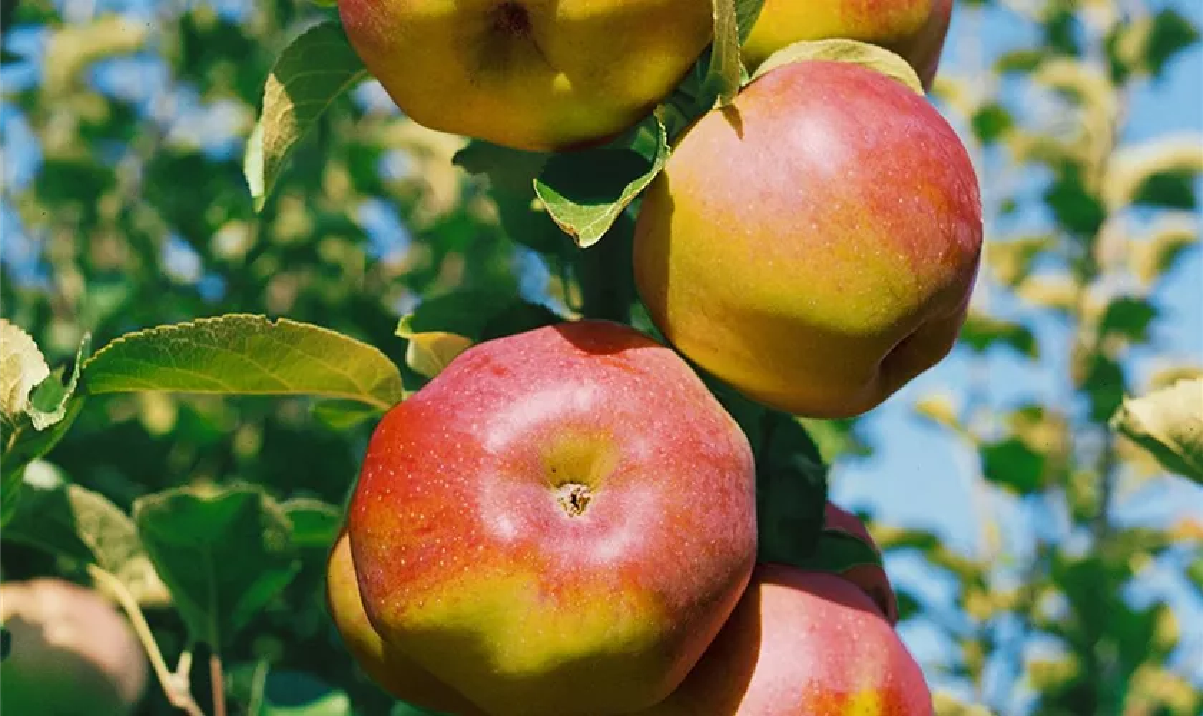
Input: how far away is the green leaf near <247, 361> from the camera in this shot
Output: 49.8 centimeters
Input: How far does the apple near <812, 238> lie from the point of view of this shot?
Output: 46.0 centimeters
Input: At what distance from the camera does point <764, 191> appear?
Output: 46.5 centimeters
